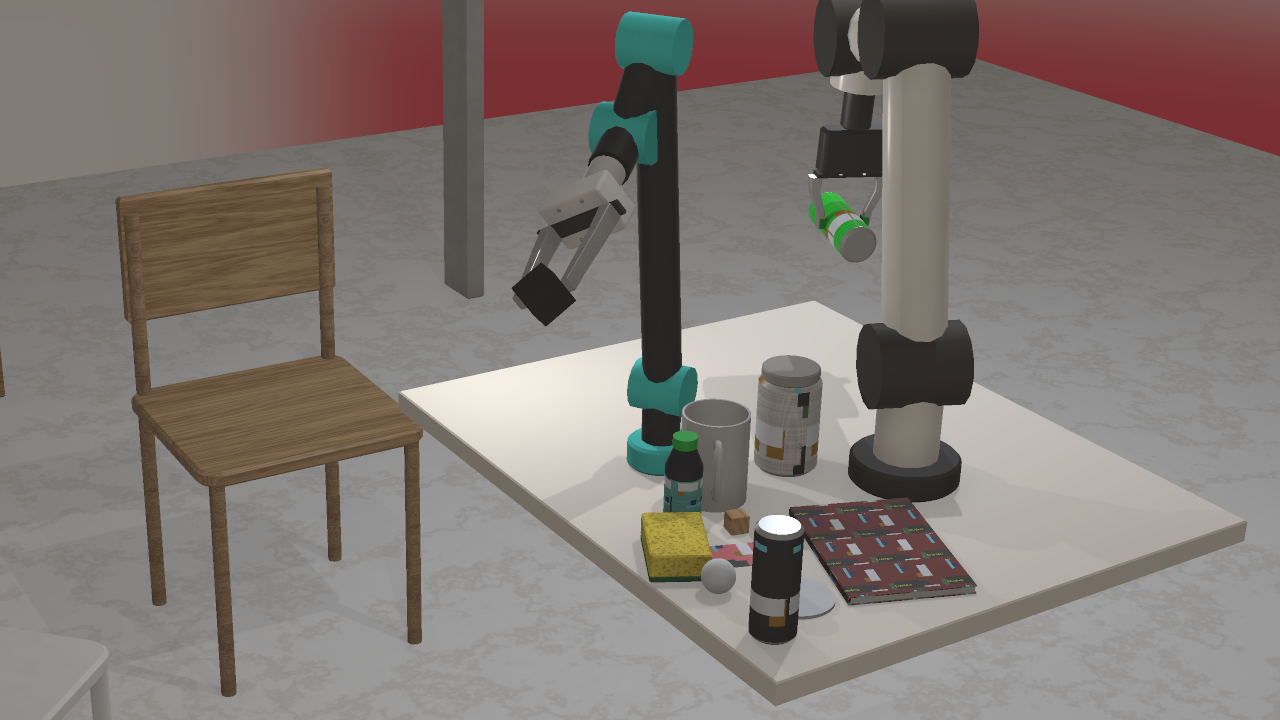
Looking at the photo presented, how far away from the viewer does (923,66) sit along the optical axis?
2.305 meters

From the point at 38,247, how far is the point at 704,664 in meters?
2.950

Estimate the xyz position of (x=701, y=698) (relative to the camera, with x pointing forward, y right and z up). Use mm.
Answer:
(3612, 115, -633)

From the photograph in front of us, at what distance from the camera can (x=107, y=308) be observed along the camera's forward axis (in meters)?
5.330

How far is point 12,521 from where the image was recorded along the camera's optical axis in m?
4.170

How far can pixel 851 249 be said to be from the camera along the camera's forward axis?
2.622 meters

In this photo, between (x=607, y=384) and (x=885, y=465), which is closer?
(x=885, y=465)

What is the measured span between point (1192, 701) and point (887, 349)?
1.643 m

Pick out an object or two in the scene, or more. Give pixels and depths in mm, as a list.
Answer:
- cube (736,521): 2302 mm
- bottle (683,475): 2271 mm

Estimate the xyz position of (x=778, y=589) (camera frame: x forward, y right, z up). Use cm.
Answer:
(204.9, 14.7, -24.3)

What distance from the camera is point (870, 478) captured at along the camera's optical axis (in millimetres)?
2410

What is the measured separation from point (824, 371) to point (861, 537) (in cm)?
52.7

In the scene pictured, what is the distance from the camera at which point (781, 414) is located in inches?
95.31

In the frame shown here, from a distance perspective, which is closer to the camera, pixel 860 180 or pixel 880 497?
pixel 880 497

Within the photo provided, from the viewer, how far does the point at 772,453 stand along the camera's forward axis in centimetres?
244.6

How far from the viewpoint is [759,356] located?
9.272 ft

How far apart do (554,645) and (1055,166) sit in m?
3.724
